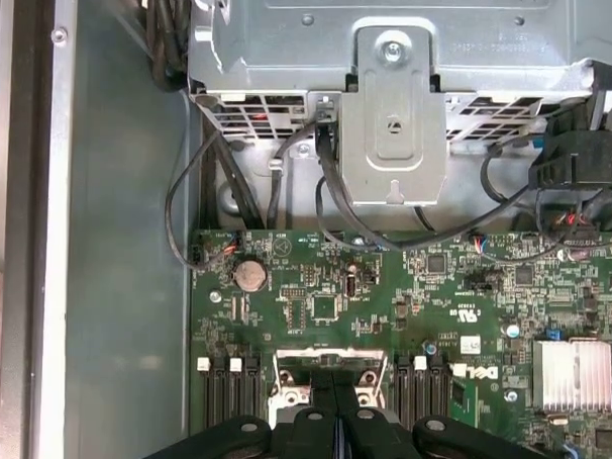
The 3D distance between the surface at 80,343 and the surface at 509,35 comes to 22.3 centimeters.
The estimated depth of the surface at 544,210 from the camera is 26.4 centimeters.
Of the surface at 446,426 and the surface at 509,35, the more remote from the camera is the surface at 509,35.
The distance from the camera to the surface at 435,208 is 27.9 centimeters.
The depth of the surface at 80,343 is 13.8 centimeters.
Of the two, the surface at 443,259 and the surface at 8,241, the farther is the surface at 443,259.
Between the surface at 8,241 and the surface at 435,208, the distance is 24.1 centimeters.
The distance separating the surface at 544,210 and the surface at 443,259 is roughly 7.5 centimeters.
